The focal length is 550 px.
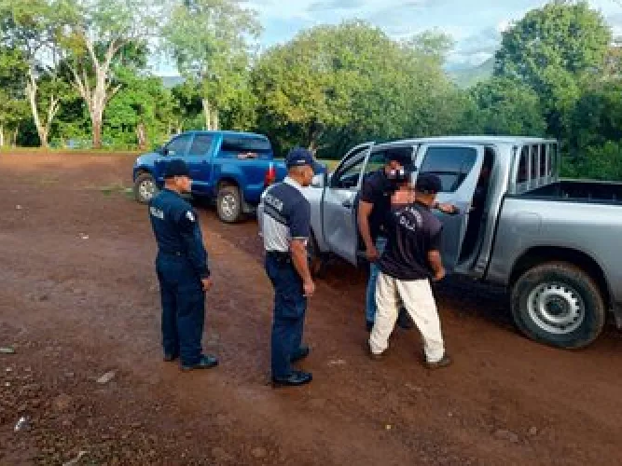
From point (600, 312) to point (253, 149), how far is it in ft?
24.4

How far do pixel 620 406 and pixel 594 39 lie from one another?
52.0m

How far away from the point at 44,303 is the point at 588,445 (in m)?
5.37

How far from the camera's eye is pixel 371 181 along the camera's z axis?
4.79m

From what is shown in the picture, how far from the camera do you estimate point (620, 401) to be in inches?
158

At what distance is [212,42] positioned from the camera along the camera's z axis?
3291cm

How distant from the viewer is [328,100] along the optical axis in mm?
31269

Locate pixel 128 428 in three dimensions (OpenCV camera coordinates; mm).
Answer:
(-1216, 1300, 3688)

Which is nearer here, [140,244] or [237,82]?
[140,244]

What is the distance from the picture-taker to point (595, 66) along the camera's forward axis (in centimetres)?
4178

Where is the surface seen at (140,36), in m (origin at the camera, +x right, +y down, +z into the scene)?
(-9.67, -11.13, 31.41)

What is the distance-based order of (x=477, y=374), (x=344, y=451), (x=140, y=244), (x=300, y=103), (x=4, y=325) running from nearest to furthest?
(x=344, y=451) < (x=477, y=374) < (x=4, y=325) < (x=140, y=244) < (x=300, y=103)

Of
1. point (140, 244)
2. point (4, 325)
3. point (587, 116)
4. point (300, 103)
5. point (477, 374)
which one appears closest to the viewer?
point (477, 374)

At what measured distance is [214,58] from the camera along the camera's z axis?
33.1 m

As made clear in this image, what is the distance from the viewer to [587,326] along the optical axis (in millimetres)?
4735

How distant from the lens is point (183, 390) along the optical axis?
418 cm

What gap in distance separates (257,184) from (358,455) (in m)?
7.31

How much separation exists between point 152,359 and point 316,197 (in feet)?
9.45

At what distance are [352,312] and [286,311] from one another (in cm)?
198

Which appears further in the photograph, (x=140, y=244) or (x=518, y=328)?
(x=140, y=244)

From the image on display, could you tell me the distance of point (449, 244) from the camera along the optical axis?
209 inches

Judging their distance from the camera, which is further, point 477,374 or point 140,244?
point 140,244

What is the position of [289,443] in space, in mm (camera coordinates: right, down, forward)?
(-136, 1337, 3509)
